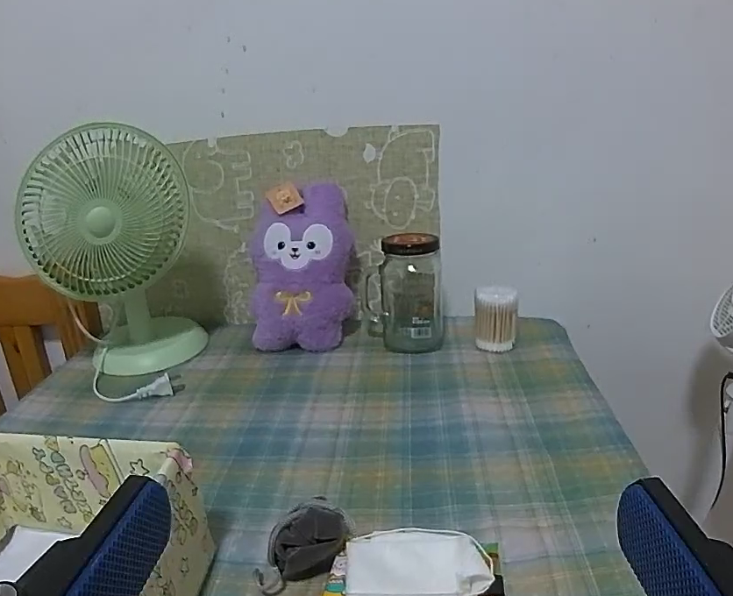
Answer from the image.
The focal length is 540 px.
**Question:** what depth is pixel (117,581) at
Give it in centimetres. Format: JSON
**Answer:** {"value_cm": 8.2}

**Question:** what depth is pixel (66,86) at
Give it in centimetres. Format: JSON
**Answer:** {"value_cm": 71.8}

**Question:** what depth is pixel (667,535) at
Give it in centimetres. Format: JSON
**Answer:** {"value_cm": 8.2}

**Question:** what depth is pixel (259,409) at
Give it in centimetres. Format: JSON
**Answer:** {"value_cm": 56.3}

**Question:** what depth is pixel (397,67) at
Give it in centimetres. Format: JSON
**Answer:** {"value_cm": 69.2}

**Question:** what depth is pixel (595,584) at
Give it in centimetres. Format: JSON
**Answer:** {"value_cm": 29.9}

